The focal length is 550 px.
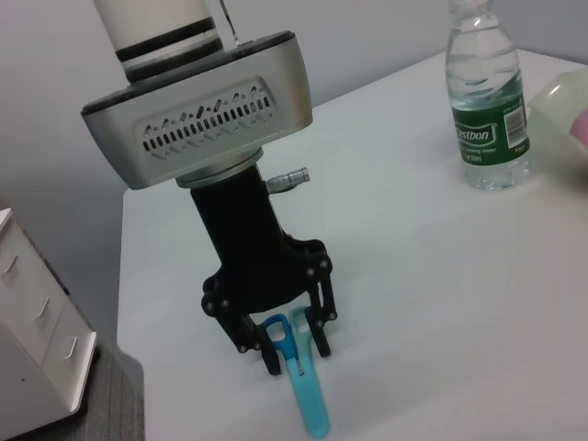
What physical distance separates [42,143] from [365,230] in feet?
1.812

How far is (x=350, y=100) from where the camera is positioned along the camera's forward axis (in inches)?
33.82

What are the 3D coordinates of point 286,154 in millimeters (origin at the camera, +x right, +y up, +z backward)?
(-19, 91, -758)

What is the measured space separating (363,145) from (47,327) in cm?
129.4

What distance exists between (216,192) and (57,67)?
1.947 feet

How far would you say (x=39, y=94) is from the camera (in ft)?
2.633

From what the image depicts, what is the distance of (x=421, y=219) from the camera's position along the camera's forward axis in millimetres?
515

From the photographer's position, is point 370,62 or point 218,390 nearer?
point 218,390

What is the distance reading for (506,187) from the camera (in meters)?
0.511

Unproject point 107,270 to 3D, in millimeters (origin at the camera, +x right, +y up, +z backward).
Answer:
(-329, -84, -955)

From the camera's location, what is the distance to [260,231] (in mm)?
339

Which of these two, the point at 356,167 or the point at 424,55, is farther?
the point at 424,55

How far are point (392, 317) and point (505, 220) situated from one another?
13.9cm

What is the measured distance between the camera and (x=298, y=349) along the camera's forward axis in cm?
41.3

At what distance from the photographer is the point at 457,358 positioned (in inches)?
14.28

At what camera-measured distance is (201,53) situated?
0.937 feet

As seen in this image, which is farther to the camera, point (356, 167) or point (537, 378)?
point (356, 167)

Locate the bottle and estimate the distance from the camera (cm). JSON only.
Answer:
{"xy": [486, 102], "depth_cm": 46.4}
